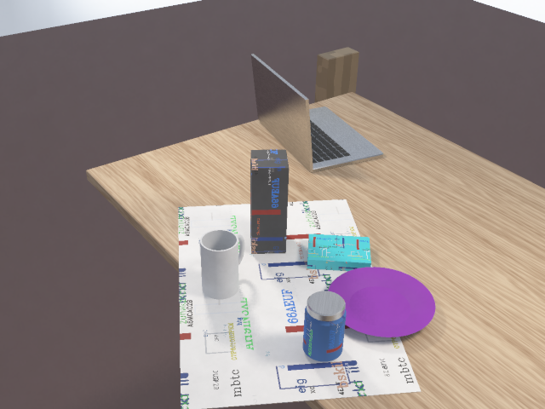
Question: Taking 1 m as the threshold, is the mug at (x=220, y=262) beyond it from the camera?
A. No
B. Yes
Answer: B

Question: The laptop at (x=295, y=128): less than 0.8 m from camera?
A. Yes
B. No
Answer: B

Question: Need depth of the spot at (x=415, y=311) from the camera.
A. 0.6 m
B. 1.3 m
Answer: B

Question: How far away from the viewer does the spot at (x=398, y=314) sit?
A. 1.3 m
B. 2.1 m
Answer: A

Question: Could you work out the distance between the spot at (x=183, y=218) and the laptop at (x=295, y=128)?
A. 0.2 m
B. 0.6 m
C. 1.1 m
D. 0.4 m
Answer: D

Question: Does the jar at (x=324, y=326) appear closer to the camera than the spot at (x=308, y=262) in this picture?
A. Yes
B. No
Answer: A

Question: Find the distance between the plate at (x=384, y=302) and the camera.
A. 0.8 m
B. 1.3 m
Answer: B

